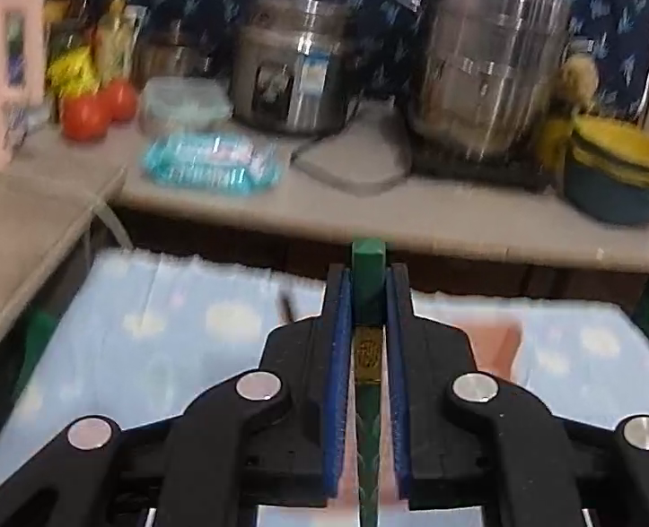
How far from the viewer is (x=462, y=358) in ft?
0.306

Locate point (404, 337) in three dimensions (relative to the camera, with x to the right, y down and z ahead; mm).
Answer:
(14, 13, 96)

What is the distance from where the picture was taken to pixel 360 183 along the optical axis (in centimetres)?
89.2

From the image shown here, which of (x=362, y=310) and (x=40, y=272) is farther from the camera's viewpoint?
(x=40, y=272)

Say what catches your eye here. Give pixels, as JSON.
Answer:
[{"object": "green chopstick", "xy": [367, 451]}]

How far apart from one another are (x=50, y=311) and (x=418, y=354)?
552 mm

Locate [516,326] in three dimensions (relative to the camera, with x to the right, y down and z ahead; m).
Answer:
(0.148, 0.054, 0.415)

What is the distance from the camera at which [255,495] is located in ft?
0.252

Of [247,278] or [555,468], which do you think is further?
[247,278]

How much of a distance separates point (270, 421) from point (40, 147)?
0.871 metres

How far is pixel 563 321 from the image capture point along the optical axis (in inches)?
26.44

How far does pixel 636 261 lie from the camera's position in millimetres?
806

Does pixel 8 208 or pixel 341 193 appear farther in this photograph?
pixel 341 193

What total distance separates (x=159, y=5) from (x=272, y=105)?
0.485 meters

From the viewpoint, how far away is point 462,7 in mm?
831

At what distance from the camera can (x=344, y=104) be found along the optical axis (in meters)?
1.054

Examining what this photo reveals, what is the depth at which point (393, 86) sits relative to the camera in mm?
1275
